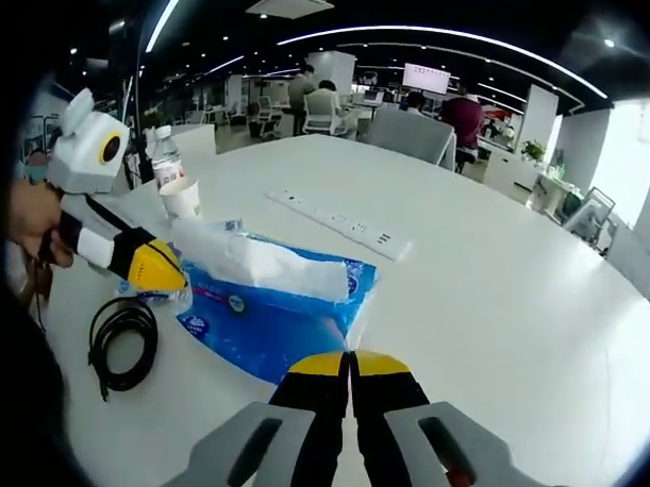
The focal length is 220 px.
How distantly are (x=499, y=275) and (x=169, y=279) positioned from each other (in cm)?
43.0

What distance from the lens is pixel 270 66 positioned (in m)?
4.42

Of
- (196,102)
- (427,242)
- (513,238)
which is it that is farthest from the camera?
(196,102)

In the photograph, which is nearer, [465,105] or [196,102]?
[465,105]

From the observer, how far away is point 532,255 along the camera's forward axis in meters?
0.33

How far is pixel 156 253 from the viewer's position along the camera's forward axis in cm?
16.0

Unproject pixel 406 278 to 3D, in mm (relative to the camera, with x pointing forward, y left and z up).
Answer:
(276, -105, -44)

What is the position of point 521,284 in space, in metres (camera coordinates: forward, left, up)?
(0.263, -0.322, -0.065)

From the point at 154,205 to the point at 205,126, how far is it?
1.92 meters

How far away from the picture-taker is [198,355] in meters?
0.18

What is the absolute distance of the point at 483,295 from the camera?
249mm

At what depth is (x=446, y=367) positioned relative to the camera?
17.5 cm

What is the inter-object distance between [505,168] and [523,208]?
2.27 metres

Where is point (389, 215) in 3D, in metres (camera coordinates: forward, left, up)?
(0.403, -0.119, 0.053)

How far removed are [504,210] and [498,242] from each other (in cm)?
24.0

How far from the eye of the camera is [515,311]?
222mm

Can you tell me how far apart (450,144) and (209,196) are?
35.61 inches

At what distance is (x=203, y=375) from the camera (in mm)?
162

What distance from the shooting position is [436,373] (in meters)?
0.17

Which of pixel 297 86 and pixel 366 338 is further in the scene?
pixel 297 86

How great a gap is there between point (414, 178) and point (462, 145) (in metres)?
2.11

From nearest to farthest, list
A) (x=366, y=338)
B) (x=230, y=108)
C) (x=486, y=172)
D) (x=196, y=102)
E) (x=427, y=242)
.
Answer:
(x=366, y=338) < (x=427, y=242) < (x=486, y=172) < (x=196, y=102) < (x=230, y=108)

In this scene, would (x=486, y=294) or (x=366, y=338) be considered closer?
(x=366, y=338)
